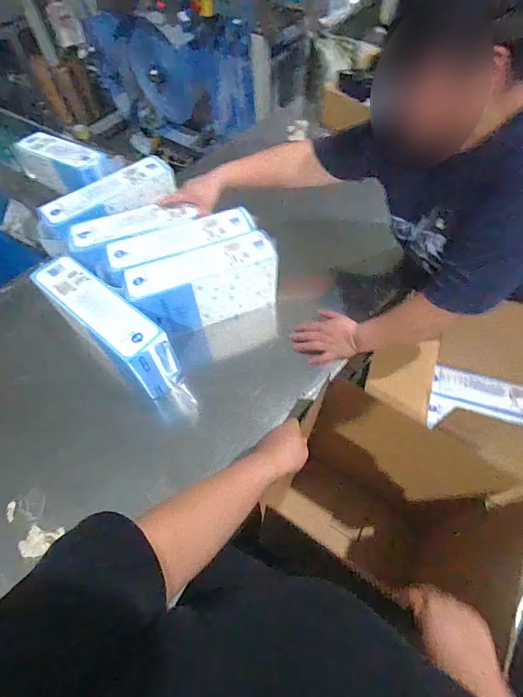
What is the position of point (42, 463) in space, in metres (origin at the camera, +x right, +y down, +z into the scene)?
(-0.419, 0.220, 0.704)

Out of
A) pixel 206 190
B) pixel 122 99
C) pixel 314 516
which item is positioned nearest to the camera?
pixel 206 190

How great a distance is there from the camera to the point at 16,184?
4.414 feet

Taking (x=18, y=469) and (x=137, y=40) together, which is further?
(x=137, y=40)

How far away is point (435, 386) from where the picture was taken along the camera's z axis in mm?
956

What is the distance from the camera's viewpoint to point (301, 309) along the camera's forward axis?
1100 mm

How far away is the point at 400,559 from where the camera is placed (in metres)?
0.883

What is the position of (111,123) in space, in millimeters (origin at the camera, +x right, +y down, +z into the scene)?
(-914, -1372, 2243)

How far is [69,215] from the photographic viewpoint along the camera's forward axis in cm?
83.8

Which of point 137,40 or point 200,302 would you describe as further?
point 137,40

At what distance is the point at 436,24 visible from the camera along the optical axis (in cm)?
50.1

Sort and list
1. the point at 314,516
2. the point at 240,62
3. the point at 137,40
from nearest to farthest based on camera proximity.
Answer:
the point at 314,516 → the point at 240,62 → the point at 137,40

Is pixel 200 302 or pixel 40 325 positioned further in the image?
pixel 40 325

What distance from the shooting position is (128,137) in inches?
88.17

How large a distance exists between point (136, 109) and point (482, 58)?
6.987ft

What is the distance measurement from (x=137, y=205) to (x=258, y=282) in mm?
367

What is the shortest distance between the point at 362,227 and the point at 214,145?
132.7 centimetres

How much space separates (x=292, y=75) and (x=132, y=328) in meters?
1.500

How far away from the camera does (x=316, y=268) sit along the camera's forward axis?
106.4cm

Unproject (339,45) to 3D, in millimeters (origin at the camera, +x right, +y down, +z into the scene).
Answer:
(325, -1266, 1536)

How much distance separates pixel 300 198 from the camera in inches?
39.56

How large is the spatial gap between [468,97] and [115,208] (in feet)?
2.380

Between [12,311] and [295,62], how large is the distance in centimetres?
148.3
